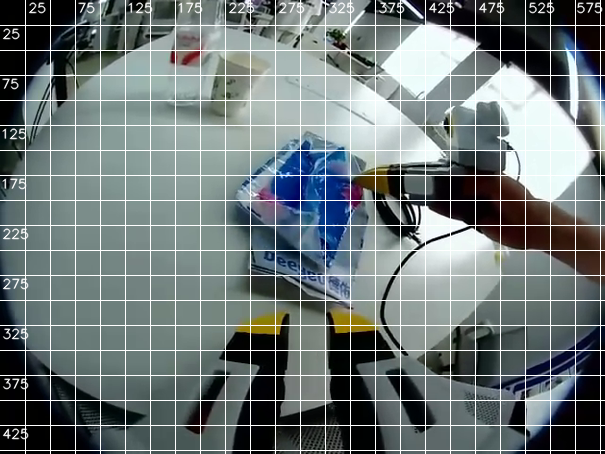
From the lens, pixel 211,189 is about 16.9 centimeters away.
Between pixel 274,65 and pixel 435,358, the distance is 207.8 centimeters.
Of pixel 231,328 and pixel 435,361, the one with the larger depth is pixel 435,361.
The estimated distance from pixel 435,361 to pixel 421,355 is 161.3 centimeters.
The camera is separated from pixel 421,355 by 20.1 centimeters.
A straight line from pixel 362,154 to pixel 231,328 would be 35.4 centimeters long.
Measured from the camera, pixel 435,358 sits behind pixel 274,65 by 73.0 centimeters.
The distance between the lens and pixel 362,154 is 35.8 centimeters.
